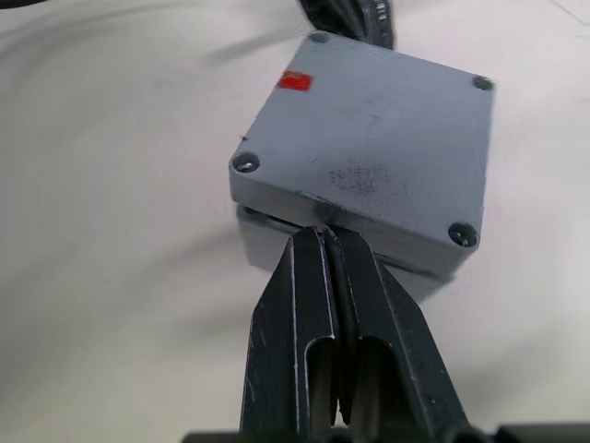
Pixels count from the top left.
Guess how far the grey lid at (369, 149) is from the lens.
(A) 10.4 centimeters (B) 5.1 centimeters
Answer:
(A)
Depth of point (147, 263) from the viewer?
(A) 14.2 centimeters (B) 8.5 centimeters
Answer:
(A)
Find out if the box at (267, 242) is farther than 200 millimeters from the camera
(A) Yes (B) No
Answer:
(B)
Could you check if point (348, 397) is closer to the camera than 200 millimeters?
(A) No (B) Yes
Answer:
(B)
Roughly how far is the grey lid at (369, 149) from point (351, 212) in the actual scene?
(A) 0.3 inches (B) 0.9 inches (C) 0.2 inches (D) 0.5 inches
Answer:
(B)
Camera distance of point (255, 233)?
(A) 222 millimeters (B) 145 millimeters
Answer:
(B)
